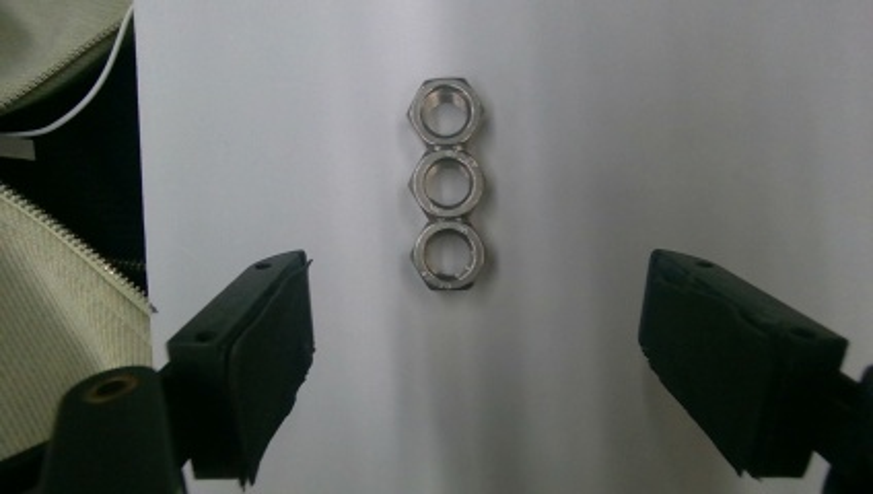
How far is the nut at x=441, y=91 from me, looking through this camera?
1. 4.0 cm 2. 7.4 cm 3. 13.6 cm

3

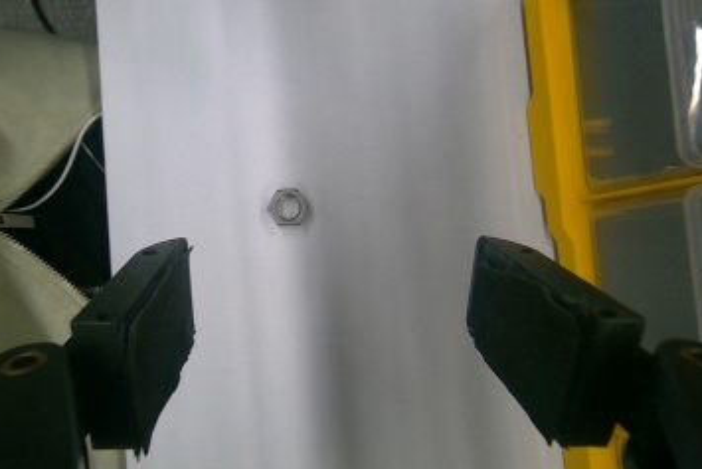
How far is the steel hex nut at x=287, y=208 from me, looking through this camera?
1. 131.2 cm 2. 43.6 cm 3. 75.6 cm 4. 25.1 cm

4

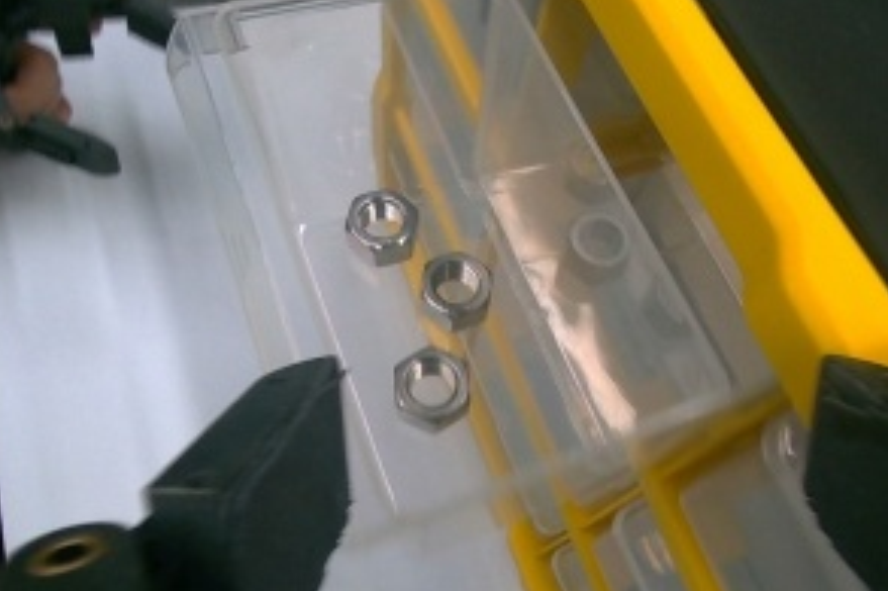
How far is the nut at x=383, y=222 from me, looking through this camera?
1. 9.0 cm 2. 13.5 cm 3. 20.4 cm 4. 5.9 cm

3

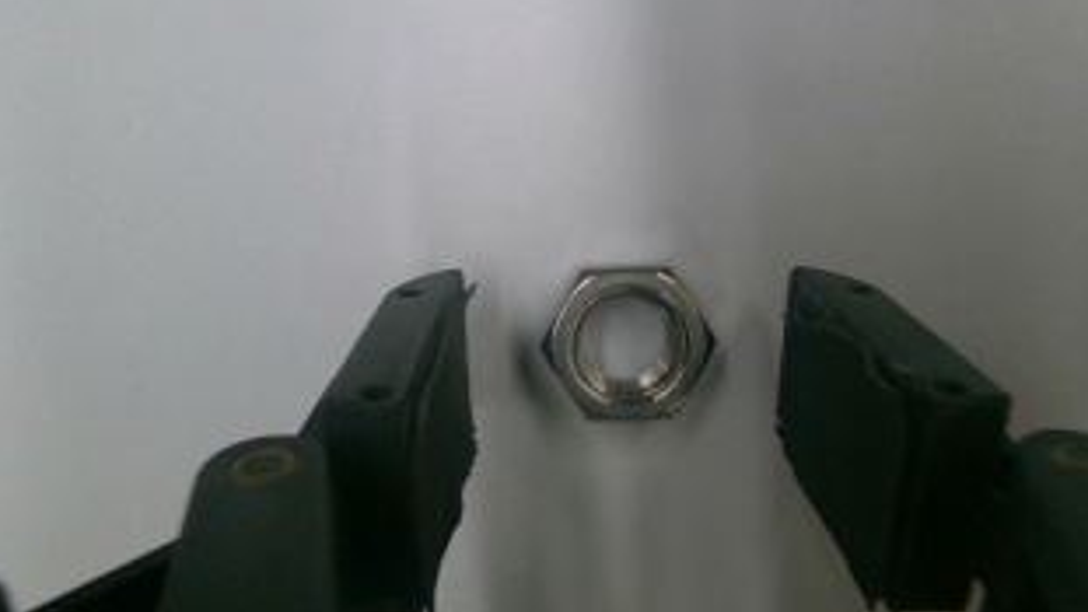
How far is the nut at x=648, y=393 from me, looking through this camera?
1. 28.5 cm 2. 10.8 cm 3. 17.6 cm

2

